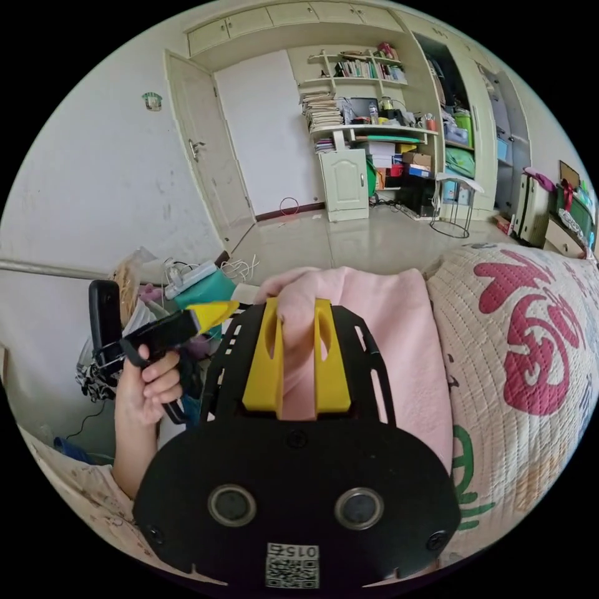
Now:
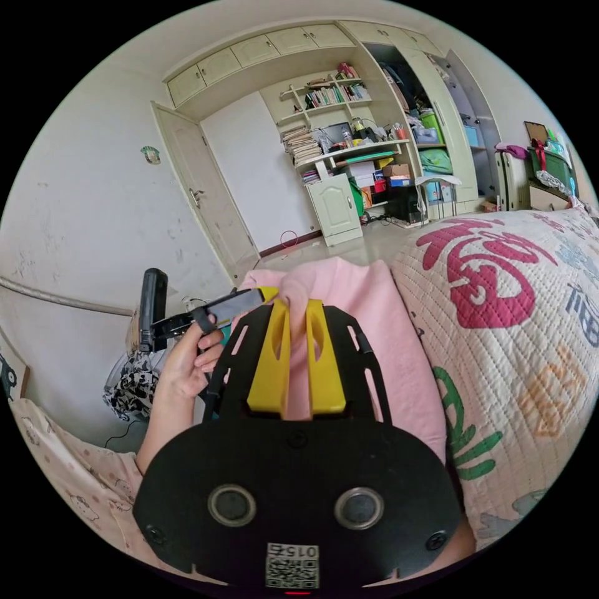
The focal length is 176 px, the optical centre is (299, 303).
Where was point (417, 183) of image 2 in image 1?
[438, 178]
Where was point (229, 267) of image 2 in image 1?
[221, 228]
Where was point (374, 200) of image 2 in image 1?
[387, 183]
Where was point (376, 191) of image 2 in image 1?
[391, 174]
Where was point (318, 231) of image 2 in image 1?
[321, 204]
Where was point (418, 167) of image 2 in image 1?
[441, 162]
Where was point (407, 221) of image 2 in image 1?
[417, 213]
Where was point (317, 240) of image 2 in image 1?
[319, 213]
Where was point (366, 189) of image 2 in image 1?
[381, 171]
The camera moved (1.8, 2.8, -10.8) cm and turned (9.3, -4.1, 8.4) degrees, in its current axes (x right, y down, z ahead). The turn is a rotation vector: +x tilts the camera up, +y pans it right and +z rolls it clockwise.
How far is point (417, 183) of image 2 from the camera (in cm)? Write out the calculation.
Same point in image 1: (438, 178)
Lens distortion: too large to triangulate
Depth by eye ≈ 122.6 cm
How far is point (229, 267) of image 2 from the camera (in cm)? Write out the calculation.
Same point in image 1: (221, 228)
Lens distortion: too large to triangulate
Depth by eye ≈ 197.8 cm
